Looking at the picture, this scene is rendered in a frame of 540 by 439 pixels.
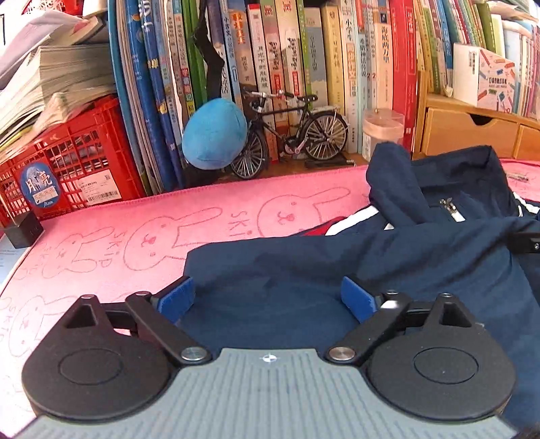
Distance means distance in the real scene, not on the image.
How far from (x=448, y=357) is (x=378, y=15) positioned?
353mm

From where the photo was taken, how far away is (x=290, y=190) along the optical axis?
269mm

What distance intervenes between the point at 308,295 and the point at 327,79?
0.916 ft

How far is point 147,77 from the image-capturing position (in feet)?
0.727

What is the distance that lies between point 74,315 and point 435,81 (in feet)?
1.572

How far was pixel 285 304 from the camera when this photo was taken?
141 mm

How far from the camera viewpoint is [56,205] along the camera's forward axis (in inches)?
10.99

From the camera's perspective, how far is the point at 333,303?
0.137 meters

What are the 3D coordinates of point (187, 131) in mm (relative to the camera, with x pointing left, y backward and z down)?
(84, -237, -89)

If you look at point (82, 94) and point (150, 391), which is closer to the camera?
point (150, 391)

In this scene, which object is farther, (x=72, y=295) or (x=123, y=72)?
(x=123, y=72)

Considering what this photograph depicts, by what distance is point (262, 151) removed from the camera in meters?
0.300

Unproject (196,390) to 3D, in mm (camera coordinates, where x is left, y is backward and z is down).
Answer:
(16, -45, 38)

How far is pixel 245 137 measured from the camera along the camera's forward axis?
267 mm

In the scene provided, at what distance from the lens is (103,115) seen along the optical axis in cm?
21.4

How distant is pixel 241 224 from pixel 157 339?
170 mm

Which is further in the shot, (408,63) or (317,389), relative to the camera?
(408,63)

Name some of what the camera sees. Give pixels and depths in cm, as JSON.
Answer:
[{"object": "pink mat", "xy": [135, 230], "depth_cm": 23.8}, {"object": "red crate", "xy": [68, 162], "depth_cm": 24.6}, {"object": "jacket", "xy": [338, 270], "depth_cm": 14.8}, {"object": "model bicycle", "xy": [287, 135], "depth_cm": 30.4}]
